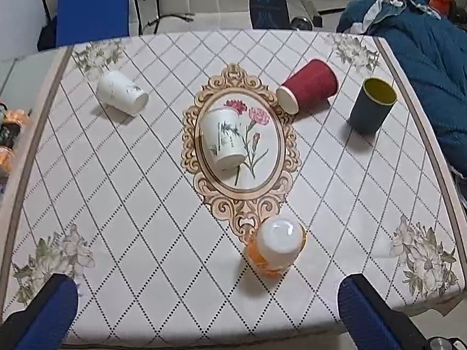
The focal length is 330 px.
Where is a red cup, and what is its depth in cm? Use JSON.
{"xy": [312, 83], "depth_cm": 60.4}
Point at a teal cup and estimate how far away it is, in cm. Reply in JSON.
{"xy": [375, 100], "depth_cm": 53.3}
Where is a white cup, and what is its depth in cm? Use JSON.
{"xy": [115, 91], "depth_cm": 62.0}
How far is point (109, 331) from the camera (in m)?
0.453
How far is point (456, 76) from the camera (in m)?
1.246
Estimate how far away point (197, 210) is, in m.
0.554
